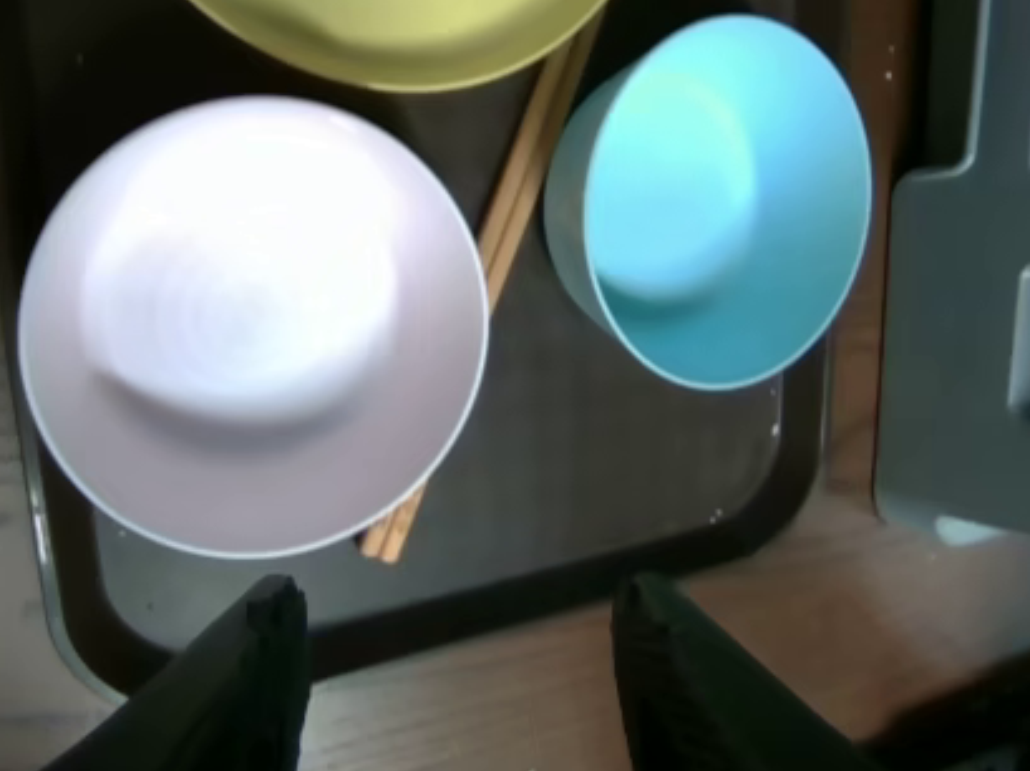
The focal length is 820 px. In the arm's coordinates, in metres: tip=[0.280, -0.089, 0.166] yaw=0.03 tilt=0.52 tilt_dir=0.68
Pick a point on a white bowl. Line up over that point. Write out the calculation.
White bowl: at (255, 311)
Spot straight below the gripper: (216, 359)
Offset right in the image ≈ 0.012 m
Offset up in the image ≈ 0.015 m
Image right, in the arm's axes = (cos(yaw), sin(yaw)) = (cos(0.03), sin(0.03)) = (1.000, 0.030)
Image up, in the arm's axes = (-sin(yaw), cos(yaw)) = (-0.030, 1.000)
Move = offset right × image right + offset up × image up = 0.012 × (1.000, 0.030) + 0.015 × (-0.030, 1.000) = (0.012, 0.015) m
New position = tip + move = (0.280, -0.089) + (0.012, 0.015) = (0.292, -0.074) m
Distance to move = √(0.012² + 0.015²) = 0.019 m
Lined up before the move (within 0.02 m)? 0.019 < 0.02, so yes
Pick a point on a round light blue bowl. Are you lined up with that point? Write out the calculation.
Round light blue bowl: at (708, 200)
Spot straight below the gripper: (216, 359)
Offset right in the image ≈ 0.185 m
Offset up in the image ≈ 0.050 m
Image right, in the arm's axes = (cos(yaw), sin(yaw)) = (cos(0.03), sin(0.03)) = (1.000, 0.030)
Image up, in the arm's axes = (-sin(yaw), cos(yaw)) = (-0.030, 1.000)
Move = offset right × image right + offset up × image up = 0.185 × (1.000, 0.030) + 0.050 × (-0.030, 1.000) = (0.183, 0.056) m
New position = tip + move = (0.280, -0.089) + (0.183, 0.056) = (0.463, -0.033) m
Distance to move = √(0.183² + 0.056²) = 0.191 m
Lined up (within 0.02 m)? 0.191 ≥ 0.02, so no
